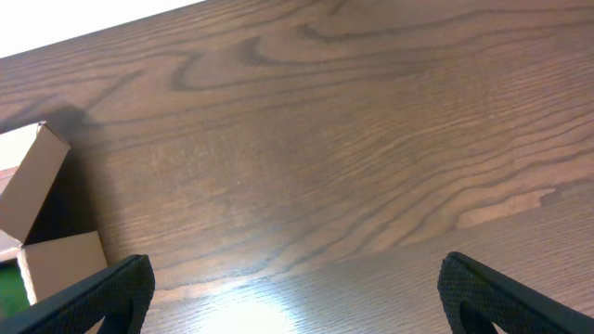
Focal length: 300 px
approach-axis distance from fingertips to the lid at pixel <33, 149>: 8.4 inches
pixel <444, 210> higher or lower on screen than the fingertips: Higher
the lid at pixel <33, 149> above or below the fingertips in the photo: Above
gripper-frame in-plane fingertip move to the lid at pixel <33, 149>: Left by 10.6 inches / down by 1.6 inches
